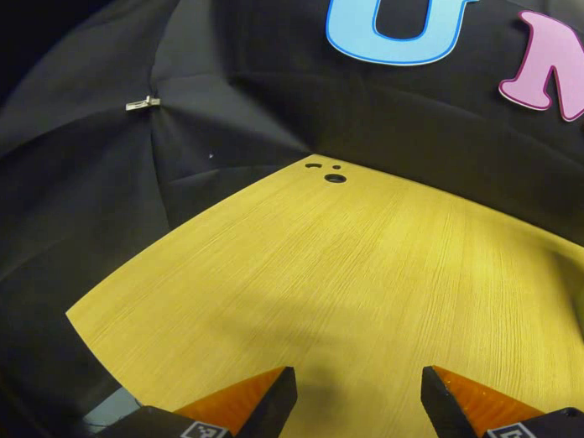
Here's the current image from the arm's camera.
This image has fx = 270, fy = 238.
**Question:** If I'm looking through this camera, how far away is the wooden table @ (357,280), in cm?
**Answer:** 34.3 centimeters

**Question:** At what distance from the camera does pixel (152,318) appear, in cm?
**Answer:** 27.4 centimeters

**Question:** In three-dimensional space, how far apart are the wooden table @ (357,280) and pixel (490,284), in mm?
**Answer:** 229 millimeters

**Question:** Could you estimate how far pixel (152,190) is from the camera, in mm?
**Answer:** 693 millimeters

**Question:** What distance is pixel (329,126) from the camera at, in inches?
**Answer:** 25.7 inches

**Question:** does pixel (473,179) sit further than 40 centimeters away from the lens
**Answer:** yes

